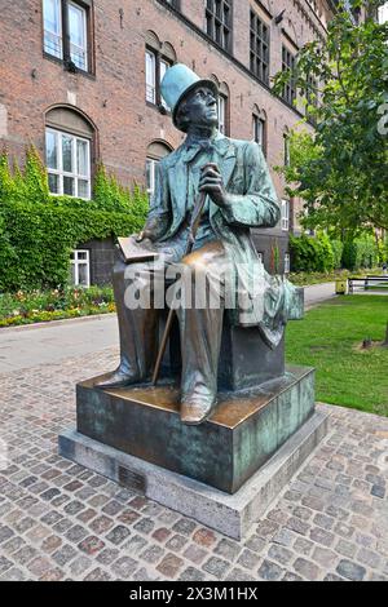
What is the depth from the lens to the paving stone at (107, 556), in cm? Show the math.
Edge pixels: (96, 557), (118, 557)
True size across the line of sight ~ 11.0 cm
Size in the image = 118 - 96 = 22 px
Focal length ~ 410 px
Depth = focal length * true size / size in the image = 410 * 11.0 / 22 = 205.0 cm
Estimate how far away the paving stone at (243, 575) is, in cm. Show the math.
Edge pixels: (225, 578), (258, 579)
True size across the line of sight ~ 15.2 cm
Size in the image = sqrt((258 - 225)**2 + (579 - 578)**2) = 33 px
Depth = focal length * true size / size in the image = 410 * 15.2 / 33 = 188.8 cm
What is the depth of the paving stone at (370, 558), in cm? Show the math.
Edge pixels: (358, 551), (384, 566)
True size across the line of sight ~ 14.7 cm
Size in the image = sqrt((384 - 358)**2 + (566 - 551)**2) = 30 px
Depth = focal length * true size / size in the image = 410 * 14.7 / 30 = 200.9 cm
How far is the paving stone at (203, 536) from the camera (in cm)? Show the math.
Edge pixels: (193, 533), (215, 541)
True size across the line of sight ~ 12.5 cm
Size in the image = sqrt((215 - 193)**2 + (541 - 533)**2) = 23 px
Depth = focal length * true size / size in the image = 410 * 12.5 / 23 = 222.8 cm
